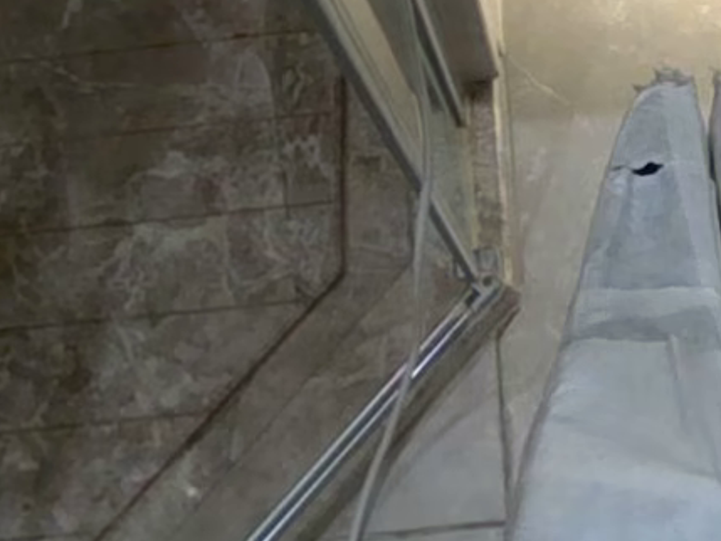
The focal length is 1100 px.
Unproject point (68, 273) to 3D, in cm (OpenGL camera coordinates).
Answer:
(-22.3, 0.0, -93.9)

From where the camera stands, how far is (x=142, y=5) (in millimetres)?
1012

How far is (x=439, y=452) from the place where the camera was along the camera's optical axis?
2.795 ft

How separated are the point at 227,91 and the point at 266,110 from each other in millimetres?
39

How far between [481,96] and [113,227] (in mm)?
315

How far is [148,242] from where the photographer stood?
93.6cm

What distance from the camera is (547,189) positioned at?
0.896m

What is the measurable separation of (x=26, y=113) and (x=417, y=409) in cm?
42.7

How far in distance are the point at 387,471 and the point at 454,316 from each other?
0.412 feet

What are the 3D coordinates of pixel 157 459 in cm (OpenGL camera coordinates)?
(-14.3, -13.8, -87.4)

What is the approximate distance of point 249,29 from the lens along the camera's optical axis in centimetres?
98.7

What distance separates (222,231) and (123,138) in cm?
12.5

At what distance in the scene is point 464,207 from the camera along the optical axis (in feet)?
2.854

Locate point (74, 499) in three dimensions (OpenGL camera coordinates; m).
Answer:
(-0.199, -0.165, -0.877)

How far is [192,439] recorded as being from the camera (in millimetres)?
874

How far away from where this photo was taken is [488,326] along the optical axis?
2.827ft

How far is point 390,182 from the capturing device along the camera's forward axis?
920 millimetres

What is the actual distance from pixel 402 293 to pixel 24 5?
0.441m
